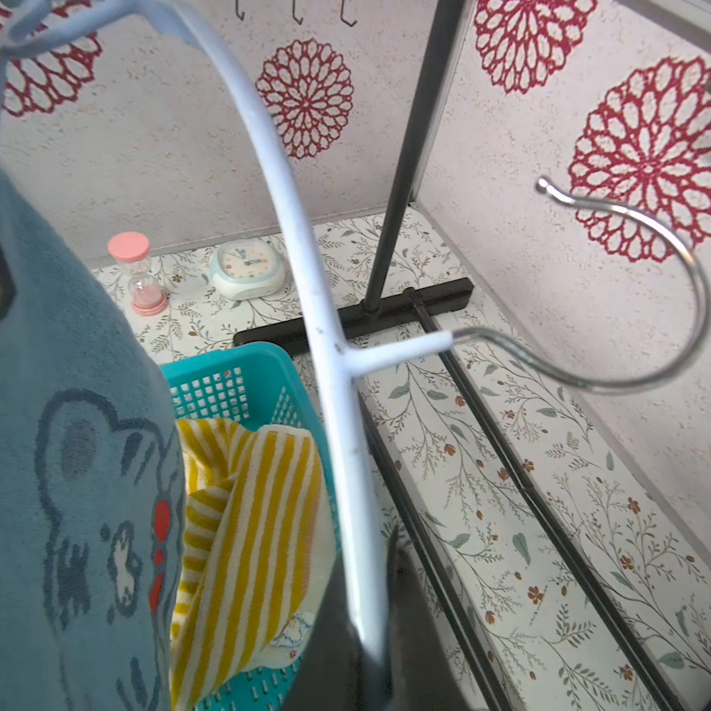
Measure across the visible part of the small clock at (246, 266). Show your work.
True span ≈ 9.4 cm
Edges: (242, 240), (252, 298)
Apparent span = √((252 − 242)² + (298 − 240)²) = 59 px
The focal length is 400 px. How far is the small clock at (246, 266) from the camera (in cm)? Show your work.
Depth = focal length × true span ÷ apparent span = 400 × 9.4 ÷ 59 = 63.7 cm
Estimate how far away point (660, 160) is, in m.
0.464
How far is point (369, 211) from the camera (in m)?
0.853
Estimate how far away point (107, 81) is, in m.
0.492
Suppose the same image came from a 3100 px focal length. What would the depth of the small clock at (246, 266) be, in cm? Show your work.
Depth = focal length × true span ÷ apparent span = 3100 × 9.4 ÷ 59 = 493.9 cm
